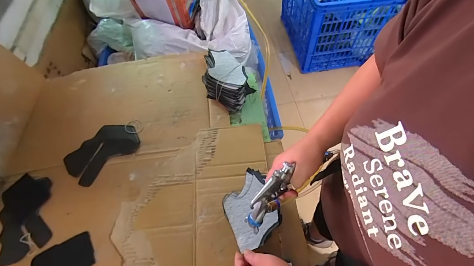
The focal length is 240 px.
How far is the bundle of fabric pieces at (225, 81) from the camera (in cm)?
67.8
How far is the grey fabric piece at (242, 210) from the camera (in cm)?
47.2
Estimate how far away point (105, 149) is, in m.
0.639
